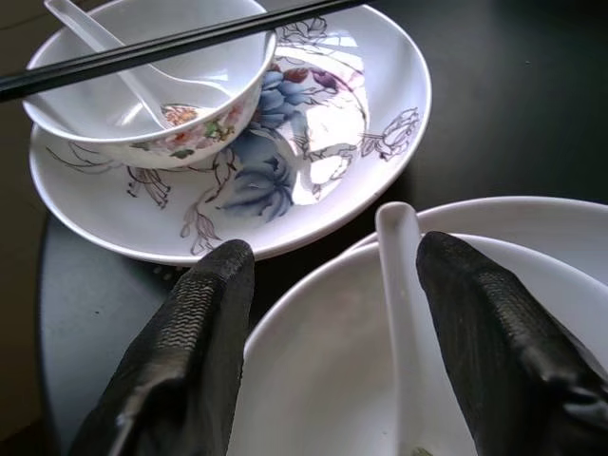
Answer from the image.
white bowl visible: True.
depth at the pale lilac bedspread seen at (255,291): Not in view.
